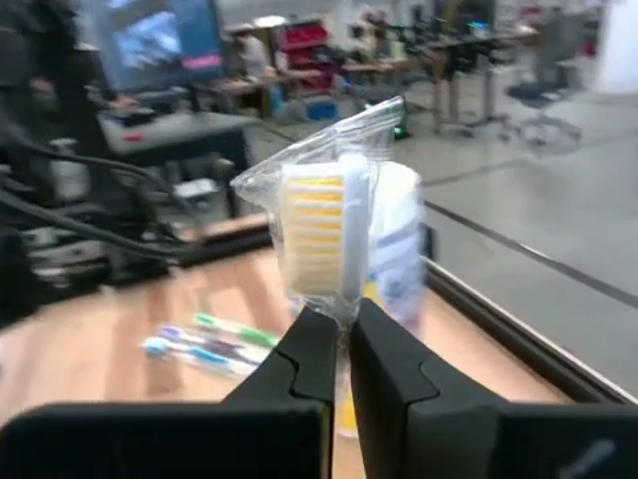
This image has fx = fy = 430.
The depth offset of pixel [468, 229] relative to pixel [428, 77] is -264 cm.
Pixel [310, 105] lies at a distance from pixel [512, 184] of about 351 cm.
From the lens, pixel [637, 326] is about 177 cm away.
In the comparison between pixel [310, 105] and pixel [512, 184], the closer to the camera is pixel [512, 184].
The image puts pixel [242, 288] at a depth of 63 cm.
